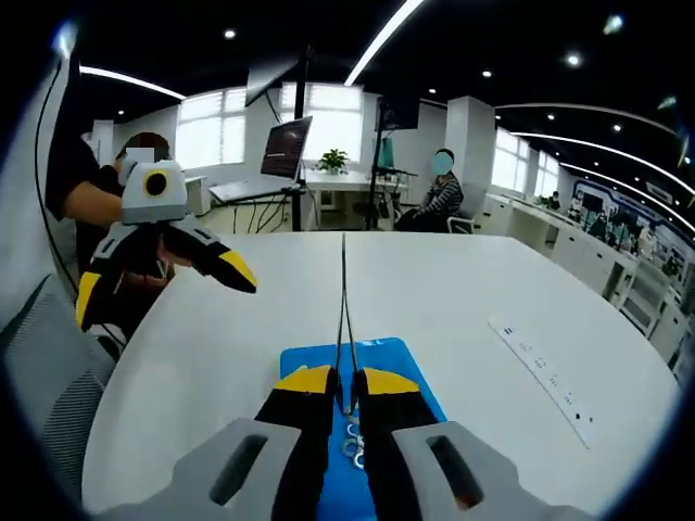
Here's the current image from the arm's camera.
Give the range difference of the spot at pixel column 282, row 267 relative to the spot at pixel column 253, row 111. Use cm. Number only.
-284.6
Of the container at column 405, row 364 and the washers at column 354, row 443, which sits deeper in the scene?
container
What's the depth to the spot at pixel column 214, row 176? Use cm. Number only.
368.1
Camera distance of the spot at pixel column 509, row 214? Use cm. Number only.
232.2
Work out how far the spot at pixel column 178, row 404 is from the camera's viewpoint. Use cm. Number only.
15.9
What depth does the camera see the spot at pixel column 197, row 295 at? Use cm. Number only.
33.8
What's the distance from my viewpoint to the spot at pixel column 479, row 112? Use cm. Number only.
292.9
